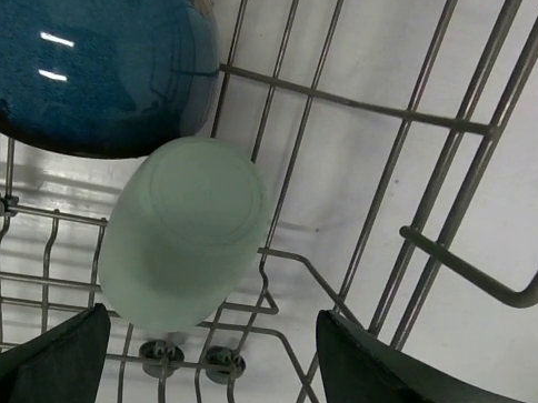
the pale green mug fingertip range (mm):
34
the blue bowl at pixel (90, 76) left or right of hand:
left
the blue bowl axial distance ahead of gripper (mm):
69
